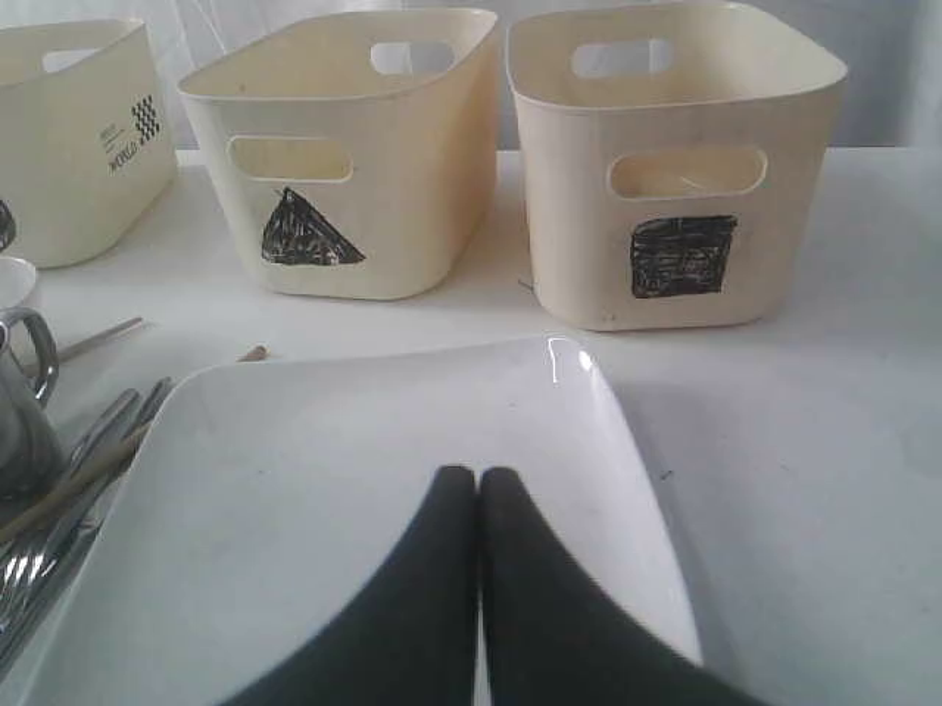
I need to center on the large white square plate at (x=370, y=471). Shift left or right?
Looks like left.
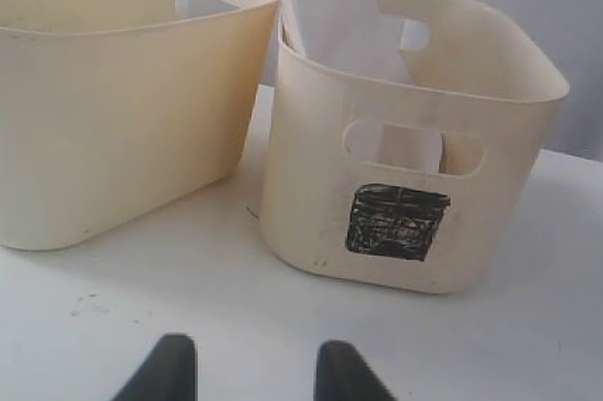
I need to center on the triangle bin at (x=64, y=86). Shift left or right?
Looks like left.
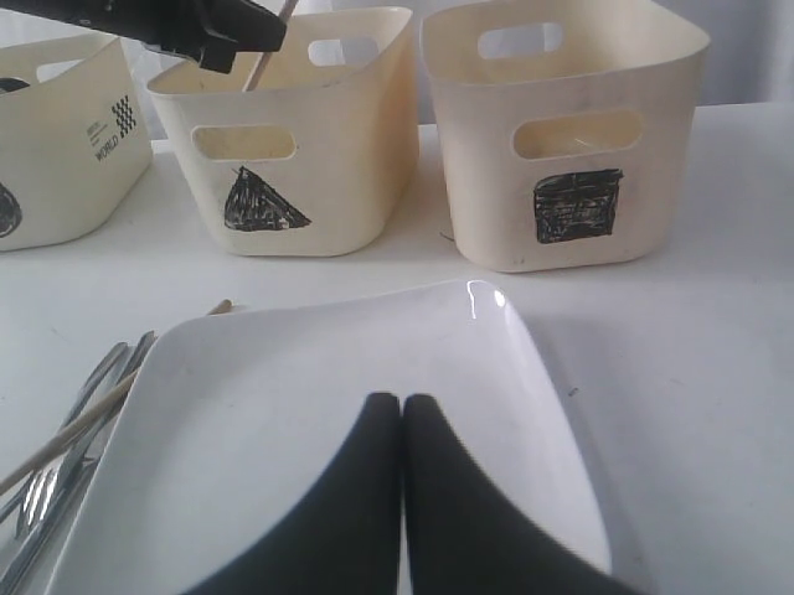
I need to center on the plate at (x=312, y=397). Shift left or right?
Looks like left.
